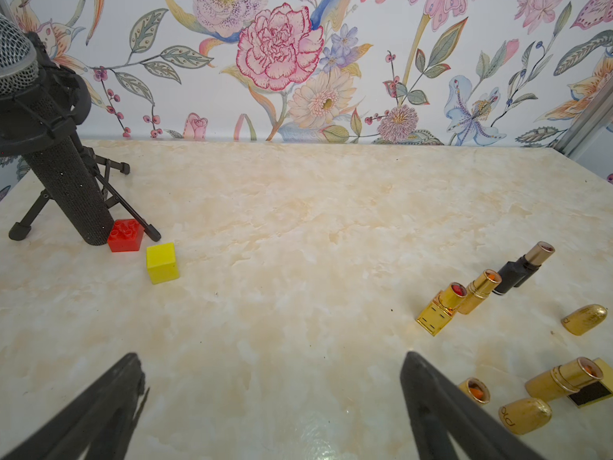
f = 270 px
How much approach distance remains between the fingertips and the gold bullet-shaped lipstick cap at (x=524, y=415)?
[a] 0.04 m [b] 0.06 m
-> b
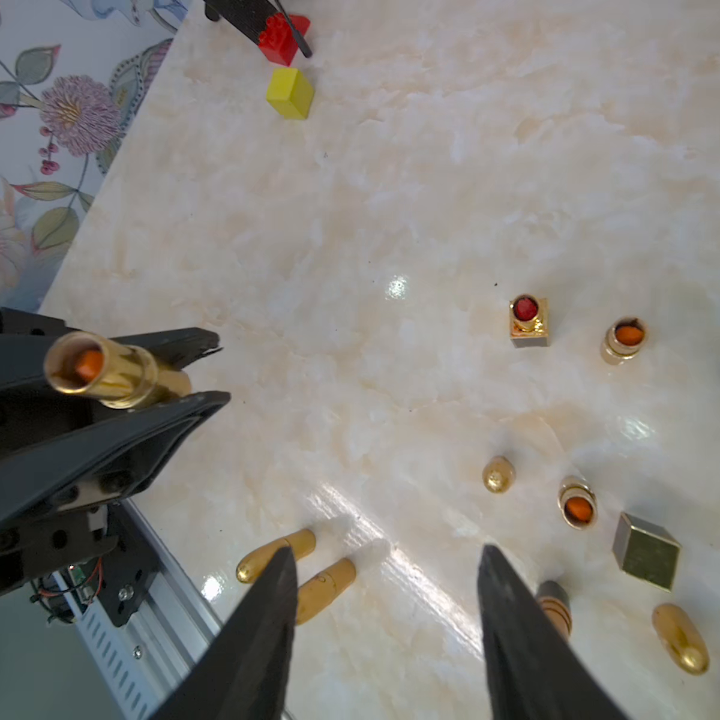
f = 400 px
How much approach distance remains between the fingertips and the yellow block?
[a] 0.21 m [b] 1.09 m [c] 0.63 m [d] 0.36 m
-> d
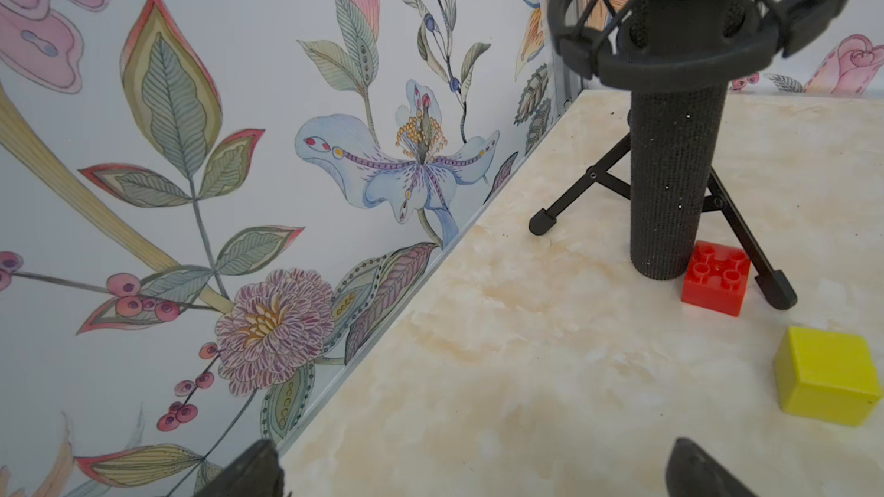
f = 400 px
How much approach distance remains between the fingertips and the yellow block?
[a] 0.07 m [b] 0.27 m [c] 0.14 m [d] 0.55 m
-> a
